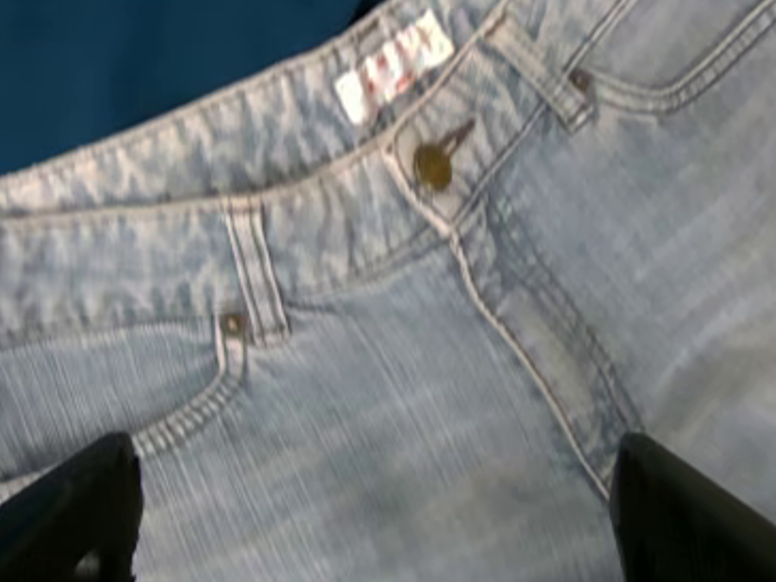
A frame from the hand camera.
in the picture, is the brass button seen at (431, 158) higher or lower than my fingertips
Higher.

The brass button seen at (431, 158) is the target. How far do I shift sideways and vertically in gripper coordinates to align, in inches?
Right 0.7 inches, then down 0.8 inches.

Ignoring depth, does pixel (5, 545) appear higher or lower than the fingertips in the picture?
Lower.

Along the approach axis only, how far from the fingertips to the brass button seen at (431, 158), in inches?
6.9 inches.

